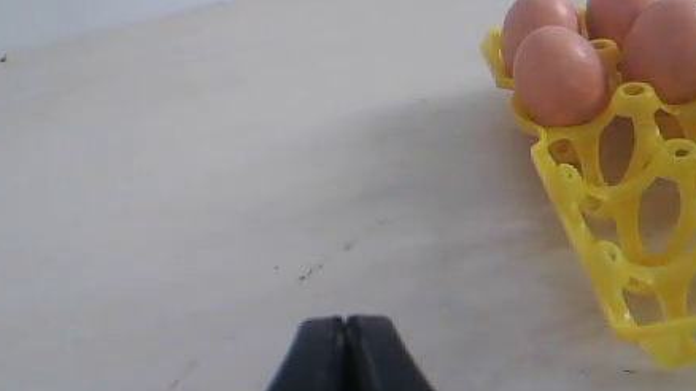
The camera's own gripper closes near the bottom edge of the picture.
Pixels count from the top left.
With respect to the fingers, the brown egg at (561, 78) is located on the right.
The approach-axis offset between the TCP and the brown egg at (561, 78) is 25 centimetres.
